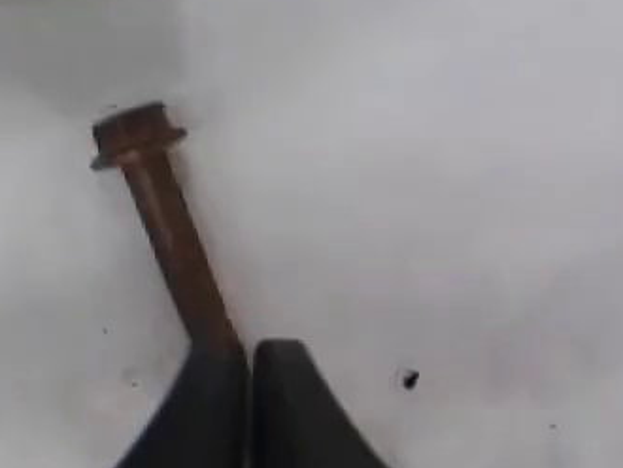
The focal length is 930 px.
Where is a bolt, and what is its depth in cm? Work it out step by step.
Position in the image: (134, 140)
Opposite edges: (130, 110), (183, 324)
Size in the image = √((183 − 130)² + (324 − 110)²) = 220 px
Real size ≈ 4.6 cm
Distance from the camera = focal length × real size / size in the image = 930 × 4.6 / 220 = 19.4 cm
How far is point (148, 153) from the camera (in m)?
0.186
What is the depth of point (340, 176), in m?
0.211
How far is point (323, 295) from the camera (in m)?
0.208
